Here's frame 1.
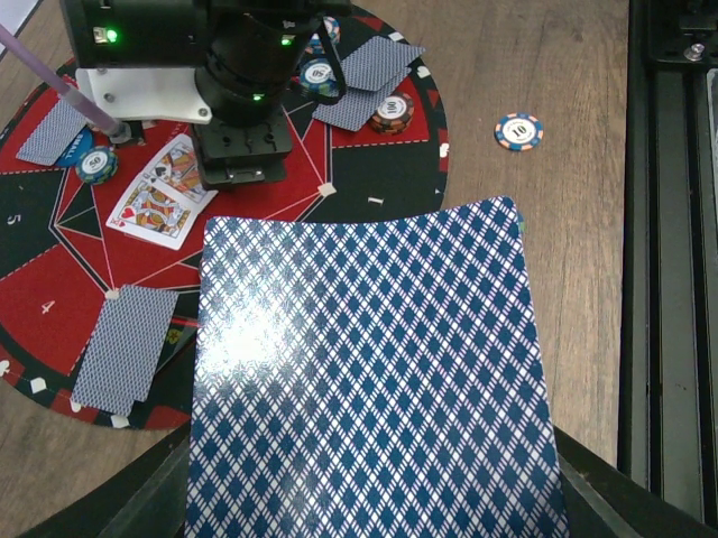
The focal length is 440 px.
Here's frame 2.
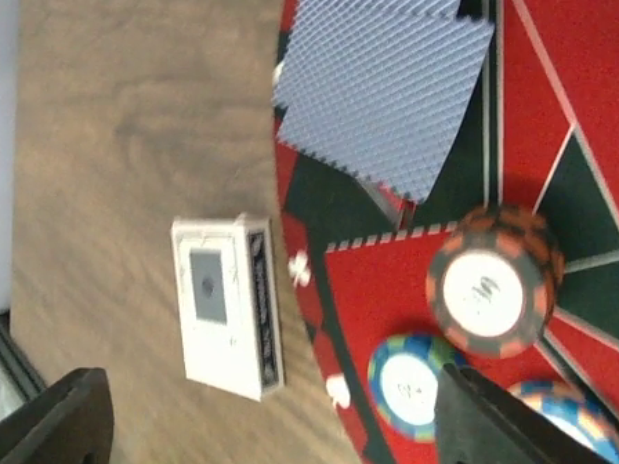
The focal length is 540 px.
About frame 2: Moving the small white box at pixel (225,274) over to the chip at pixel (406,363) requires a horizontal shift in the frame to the right.
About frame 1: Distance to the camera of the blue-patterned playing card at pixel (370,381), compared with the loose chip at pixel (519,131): closer.
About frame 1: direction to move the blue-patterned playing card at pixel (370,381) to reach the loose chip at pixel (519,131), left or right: right
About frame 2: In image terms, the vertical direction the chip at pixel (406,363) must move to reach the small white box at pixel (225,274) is up.
